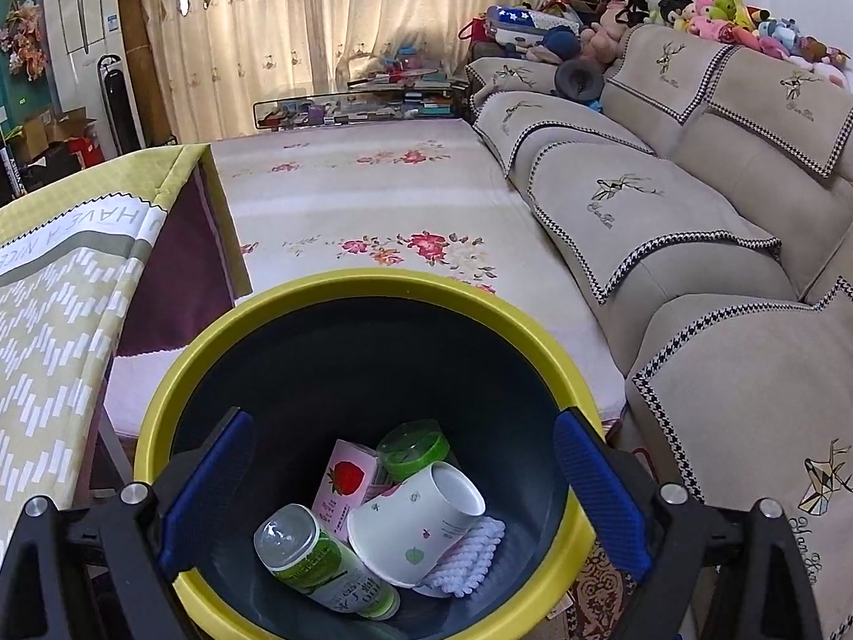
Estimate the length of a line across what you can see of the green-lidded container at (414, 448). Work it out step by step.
True size ~ 5.5 cm
Edges: (381, 463), (442, 432)
Apparent size = sqrt((442 - 381)**2 + (463 - 432)**2) = 68 px
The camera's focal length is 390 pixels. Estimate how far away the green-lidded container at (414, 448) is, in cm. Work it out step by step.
Depth = focal length * true size / apparent size = 390 * 5.5 / 68 = 31.5 cm
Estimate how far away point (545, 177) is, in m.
1.044
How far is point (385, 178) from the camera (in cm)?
149.8
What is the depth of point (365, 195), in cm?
139.0
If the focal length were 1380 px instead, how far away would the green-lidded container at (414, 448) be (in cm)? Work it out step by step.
Depth = focal length * true size / apparent size = 1380 * 5.5 / 68 = 111.6 cm
